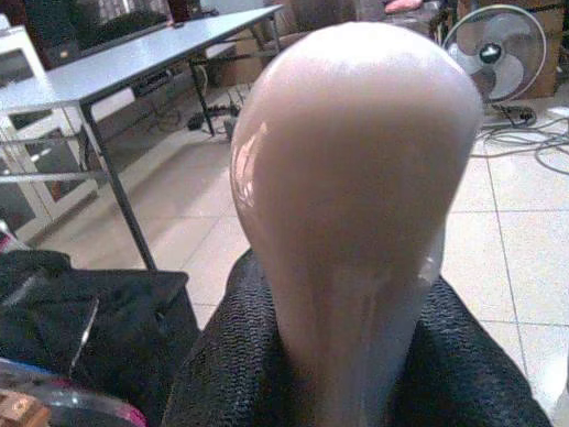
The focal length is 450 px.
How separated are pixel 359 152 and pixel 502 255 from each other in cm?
130.0

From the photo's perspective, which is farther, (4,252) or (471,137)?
(4,252)

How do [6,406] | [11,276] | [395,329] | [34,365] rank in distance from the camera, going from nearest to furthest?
[395,329] < [6,406] < [34,365] < [11,276]

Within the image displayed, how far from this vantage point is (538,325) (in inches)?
39.15

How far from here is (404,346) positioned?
0.062m

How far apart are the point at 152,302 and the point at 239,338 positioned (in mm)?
938

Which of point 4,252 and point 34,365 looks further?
point 4,252

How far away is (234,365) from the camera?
0.063 meters

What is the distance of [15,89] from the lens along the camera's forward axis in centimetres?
145.3

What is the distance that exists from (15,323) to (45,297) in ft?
0.334

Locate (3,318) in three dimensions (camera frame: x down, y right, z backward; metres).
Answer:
(0.208, -0.554, -0.886)

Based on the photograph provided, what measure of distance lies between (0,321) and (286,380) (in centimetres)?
100.7

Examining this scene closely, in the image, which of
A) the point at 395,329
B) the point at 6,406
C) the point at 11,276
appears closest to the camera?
the point at 395,329

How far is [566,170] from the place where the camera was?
1.518 metres

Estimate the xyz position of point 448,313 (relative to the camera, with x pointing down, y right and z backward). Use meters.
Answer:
(0.015, 0.025, -0.068)

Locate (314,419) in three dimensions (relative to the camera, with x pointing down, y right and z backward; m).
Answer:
(0.032, 0.005, -0.067)

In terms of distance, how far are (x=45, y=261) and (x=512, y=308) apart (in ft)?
3.991

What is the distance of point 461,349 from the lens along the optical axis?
2.47 inches

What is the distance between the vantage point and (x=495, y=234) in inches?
51.14

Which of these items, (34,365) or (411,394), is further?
(34,365)

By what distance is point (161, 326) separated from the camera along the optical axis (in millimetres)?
918

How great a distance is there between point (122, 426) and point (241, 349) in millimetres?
906

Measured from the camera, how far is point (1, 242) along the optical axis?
4.059 ft
